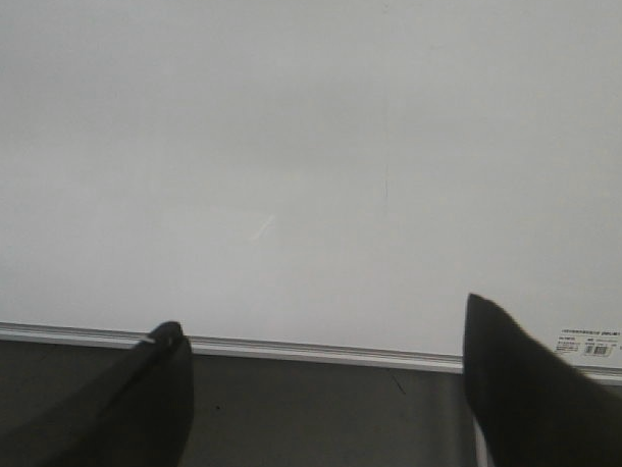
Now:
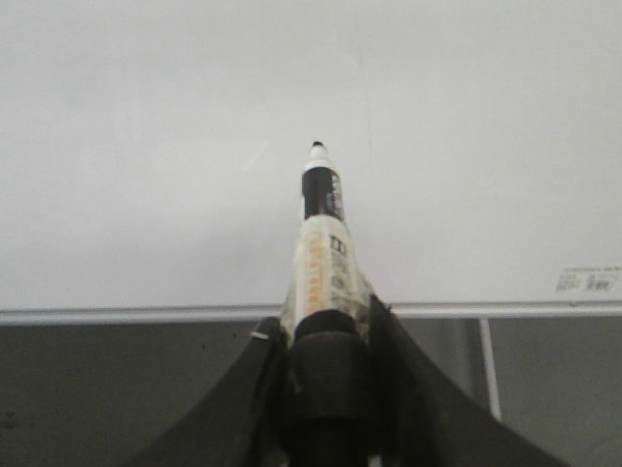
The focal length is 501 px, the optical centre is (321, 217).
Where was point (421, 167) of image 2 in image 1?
[430, 211]
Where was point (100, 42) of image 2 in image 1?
[153, 68]
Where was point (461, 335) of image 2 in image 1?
[454, 427]
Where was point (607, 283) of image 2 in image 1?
[605, 349]
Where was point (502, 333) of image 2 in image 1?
hidden
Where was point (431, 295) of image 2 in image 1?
[432, 346]
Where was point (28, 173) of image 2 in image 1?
[61, 185]
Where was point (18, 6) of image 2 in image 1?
[87, 29]
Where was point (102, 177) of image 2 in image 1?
[130, 195]
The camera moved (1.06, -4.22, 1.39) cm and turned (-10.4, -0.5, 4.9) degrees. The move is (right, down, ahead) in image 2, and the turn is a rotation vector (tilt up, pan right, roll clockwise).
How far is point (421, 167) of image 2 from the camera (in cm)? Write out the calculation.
Match in image 1: (430, 211)
Lens distortion: small
Corrected for the turn = (430, 211) rotated by (10.4, 0.5, -4.9) degrees = (432, 109)
Shift in y = 109 - 167 = -58 px
Pixels from centre = 109 - 217 = -108 px
Depth = (focal length × move down - pixels from centre × move ahead) / shift = (501 × (-4.22) - (-108) × 1.39) / (-58) = (-2114.22 - (-150.12)) / (-58) = -1964.1 / (-58) = 33.9 cm
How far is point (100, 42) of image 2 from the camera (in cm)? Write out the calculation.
Match in image 1: (153, 68)
Lens distortion: small
Corrected for the turn = (153, 68) rotated by (10.4, 0.5, -4.9) degrees = (129, -21)
Shift in y = -21 - 42 = -63 px
Pixels from centre = -21 - 217 = -238 px
Depth = (focal length × move down - pixels from centre × move ahead) / shift = (501 × (-4.22) - (-238) × 1.39) / (-63) = (-2114.22 - (-330.82)) / (-63) = -1783.4 / (-63) = 28.3 cm
